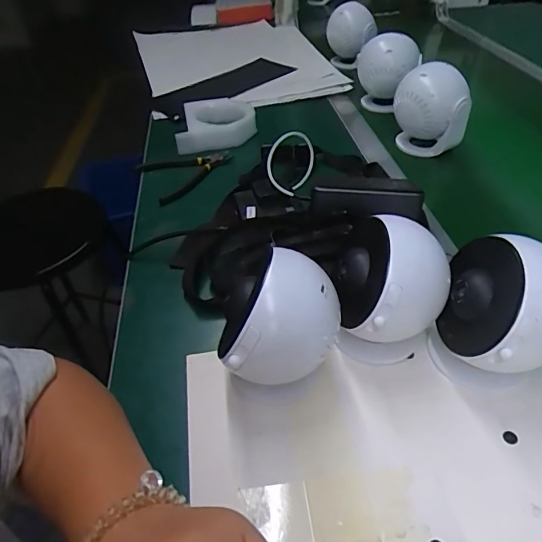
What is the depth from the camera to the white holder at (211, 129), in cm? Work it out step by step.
Edge pixels: (174, 136), (256, 124)
Actual size parallel to the image plane ≈ 14.1 cm
Size in the image = √((256 - 174)² + (136 - 124)²) = 83 px
Focal length ≈ 430 px
Depth = focal length × actual size / size in the image = 430 × 14.1 / 83 = 73.0 cm
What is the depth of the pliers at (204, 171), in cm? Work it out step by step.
Edge pixels: (137, 171), (230, 156)
Actual size parallel to the image plane ≈ 14.5 cm
Size in the image = √((230 - 137)² + (171 - 156)²) = 94 px
Depth = focal length × actual size / size in the image = 430 × 14.5 / 94 = 66.3 cm
